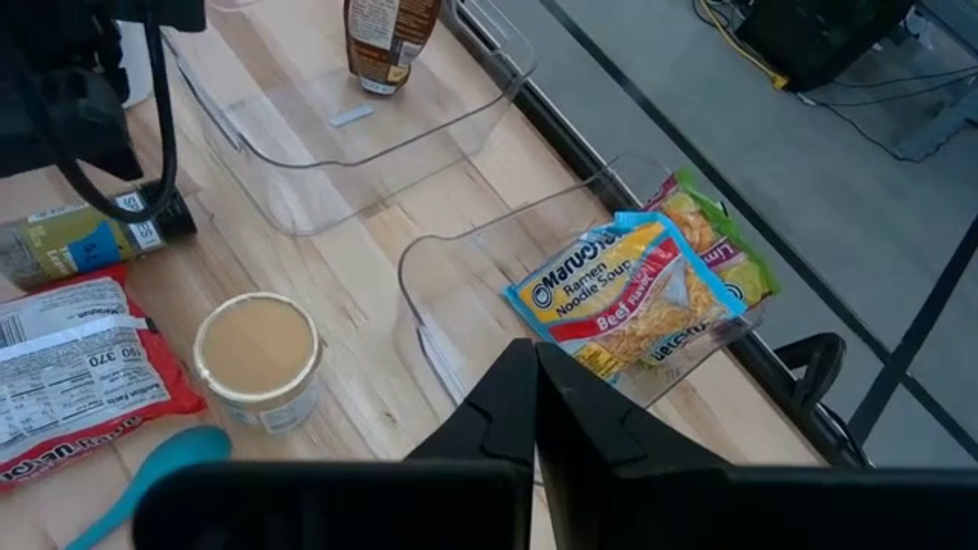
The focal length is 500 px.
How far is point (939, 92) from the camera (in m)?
2.748
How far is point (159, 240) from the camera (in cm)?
34.0
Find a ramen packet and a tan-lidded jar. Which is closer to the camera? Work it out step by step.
Ramen packet: at (627, 289), depth: about 36.5 cm
Tan-lidded jar: at (260, 344), depth: about 25.2 cm
Comparison: 25.2 < 36.5
Closer to the camera: tan-lidded jar
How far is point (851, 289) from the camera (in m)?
1.961
